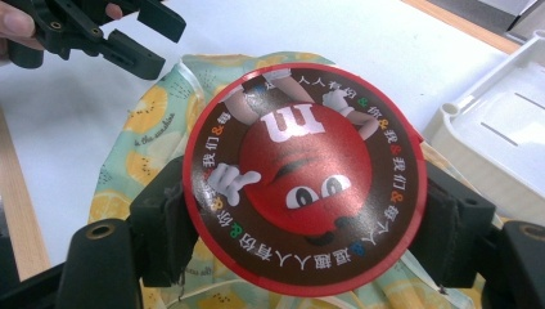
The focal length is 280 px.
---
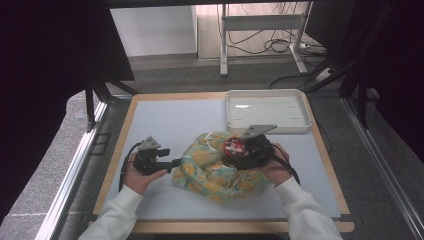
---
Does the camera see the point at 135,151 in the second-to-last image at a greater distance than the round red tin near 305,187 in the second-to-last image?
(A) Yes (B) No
(A)
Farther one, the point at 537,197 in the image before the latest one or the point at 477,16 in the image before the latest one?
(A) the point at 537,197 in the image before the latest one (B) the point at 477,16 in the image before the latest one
(B)
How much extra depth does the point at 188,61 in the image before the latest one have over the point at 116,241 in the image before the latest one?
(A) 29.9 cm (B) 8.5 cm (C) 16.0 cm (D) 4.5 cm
(C)
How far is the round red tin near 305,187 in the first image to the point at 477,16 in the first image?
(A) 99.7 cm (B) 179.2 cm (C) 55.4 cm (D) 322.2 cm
(B)
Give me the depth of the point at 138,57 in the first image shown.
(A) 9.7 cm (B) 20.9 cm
(B)
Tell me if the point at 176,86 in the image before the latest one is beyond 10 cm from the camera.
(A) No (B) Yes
(B)
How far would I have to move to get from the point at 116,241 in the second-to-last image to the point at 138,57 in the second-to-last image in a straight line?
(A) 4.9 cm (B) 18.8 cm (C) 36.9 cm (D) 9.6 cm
(B)
